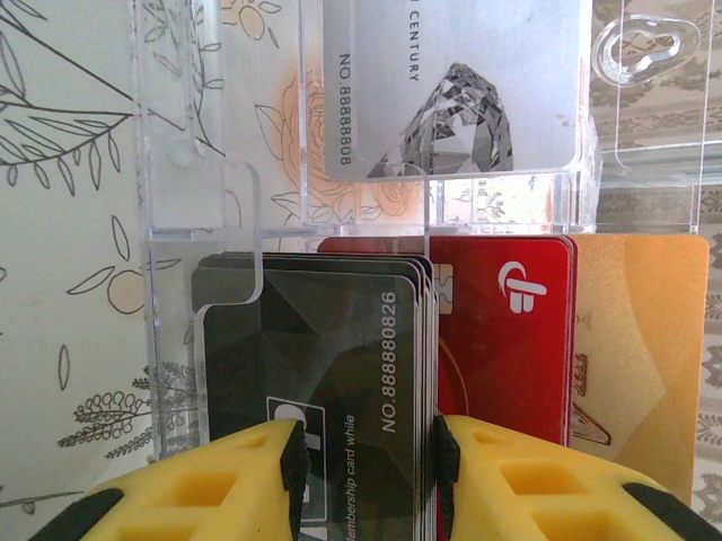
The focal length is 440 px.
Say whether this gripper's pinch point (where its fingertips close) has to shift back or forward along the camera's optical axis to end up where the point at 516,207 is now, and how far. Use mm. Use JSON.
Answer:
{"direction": "forward", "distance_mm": 203}

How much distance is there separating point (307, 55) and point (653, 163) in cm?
62.4

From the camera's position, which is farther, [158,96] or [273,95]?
[273,95]

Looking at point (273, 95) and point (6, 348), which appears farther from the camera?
point (273, 95)

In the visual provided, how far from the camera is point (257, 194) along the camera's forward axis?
0.117 m

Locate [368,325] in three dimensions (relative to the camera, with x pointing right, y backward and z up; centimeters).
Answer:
(0.1, -8.3, -1.0)

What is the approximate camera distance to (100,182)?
3.44 inches

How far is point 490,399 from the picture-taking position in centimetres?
9.6

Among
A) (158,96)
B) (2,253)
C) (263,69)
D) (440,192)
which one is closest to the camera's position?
(2,253)

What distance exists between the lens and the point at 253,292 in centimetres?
9.4

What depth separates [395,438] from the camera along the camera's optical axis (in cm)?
8.5

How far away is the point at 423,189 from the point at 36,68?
0.462 ft

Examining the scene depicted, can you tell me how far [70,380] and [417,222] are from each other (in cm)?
13.9

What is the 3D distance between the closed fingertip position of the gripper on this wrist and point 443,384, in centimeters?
2.1

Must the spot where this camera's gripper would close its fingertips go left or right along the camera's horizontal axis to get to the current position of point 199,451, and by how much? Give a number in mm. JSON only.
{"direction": "left", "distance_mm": 30}

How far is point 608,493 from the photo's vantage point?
0.061 meters

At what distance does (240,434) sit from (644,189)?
2.226 ft

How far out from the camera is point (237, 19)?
0.111 m

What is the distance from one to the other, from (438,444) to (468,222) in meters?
0.159

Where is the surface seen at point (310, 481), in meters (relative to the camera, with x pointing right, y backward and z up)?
(-0.011, -0.093, -0.045)

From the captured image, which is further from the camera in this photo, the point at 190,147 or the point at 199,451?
the point at 190,147

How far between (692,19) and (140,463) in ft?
1.761

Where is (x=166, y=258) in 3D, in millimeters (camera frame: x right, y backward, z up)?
(-45, -99, 3)

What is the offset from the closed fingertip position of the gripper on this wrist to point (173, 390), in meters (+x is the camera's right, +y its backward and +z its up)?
(-0.046, -0.009, 0.007)

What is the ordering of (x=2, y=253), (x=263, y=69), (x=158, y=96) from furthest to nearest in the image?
(x=263, y=69)
(x=158, y=96)
(x=2, y=253)

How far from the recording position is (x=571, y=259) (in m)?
0.088

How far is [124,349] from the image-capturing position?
9.3cm
